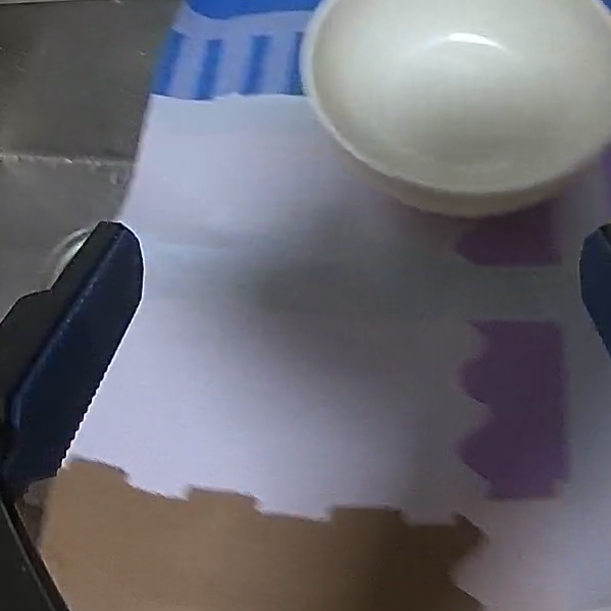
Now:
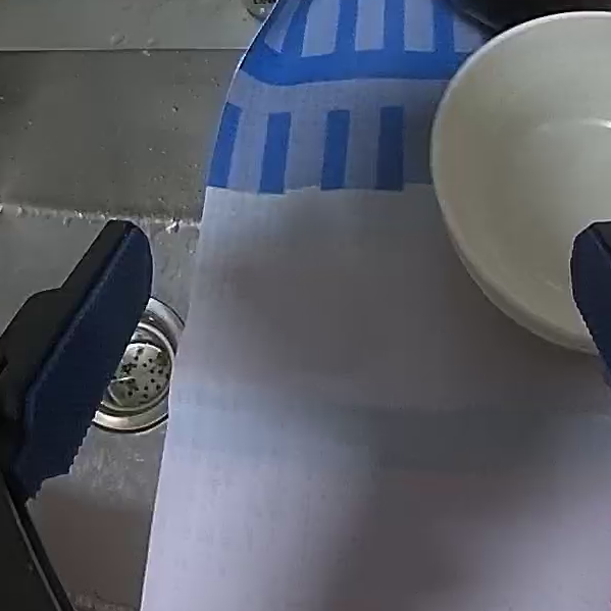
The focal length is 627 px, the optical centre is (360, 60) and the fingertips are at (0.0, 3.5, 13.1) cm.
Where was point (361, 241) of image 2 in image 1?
[274, 136]
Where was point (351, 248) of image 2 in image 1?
[266, 142]
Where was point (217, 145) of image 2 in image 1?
[163, 64]
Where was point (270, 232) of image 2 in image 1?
[201, 131]
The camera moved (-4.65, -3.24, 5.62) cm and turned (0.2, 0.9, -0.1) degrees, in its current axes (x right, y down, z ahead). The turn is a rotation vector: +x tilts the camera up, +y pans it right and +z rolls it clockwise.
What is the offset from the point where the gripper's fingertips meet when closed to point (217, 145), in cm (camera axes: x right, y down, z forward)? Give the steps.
Match in image 1: (163, 64)
Lens distortion: small
Corrected for the turn = (163, 64) rotated by (-0.2, -0.9, 0.1) degrees = (152, 66)
Shift in y = 66 - 145 = -79 px
Pixels from centre = 66 - 60 = 6 px
Depth = (focal length × move down - pixels from centre × move ahead) / shift = (627 × (-3.24) - 6 × 5.62) / (-79) = (-2031.48 - 33.72) / (-79) = -2065.2 / (-79) = 26.1 cm
Right of the camera ≈ -6.1 cm
Down from the camera ≈ 3.6 cm
From the fingertips = (right, down, depth) - fingertips = (-6.1, 3.6, 26.1) - (0.0, 3.5, 13.1) = (-6.1, 0.1, 13.0) cm
Would closing now pinch that exact spot? no
